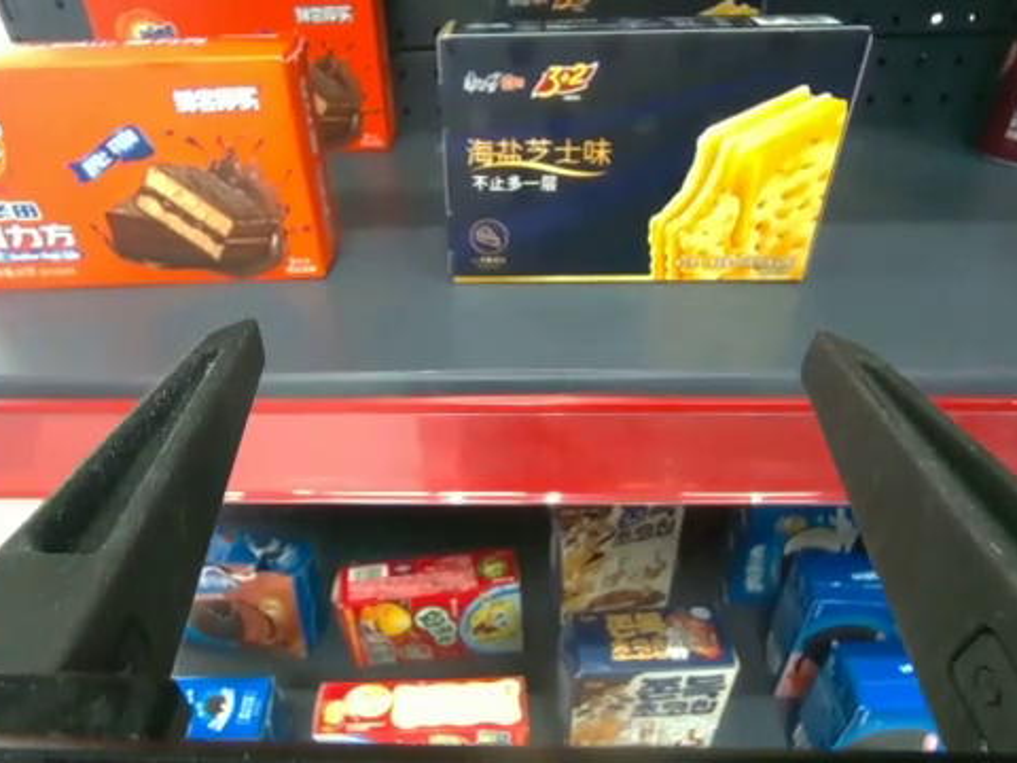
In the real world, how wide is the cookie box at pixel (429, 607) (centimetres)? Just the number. 9.1
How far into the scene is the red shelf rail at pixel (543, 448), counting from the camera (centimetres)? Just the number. 25.8
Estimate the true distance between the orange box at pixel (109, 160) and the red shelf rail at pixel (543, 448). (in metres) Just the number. 0.213
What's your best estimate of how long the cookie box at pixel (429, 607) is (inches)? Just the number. 6.0
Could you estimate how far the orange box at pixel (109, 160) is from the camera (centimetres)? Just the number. 28.4
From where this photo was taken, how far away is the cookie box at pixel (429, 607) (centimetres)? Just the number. 57.8
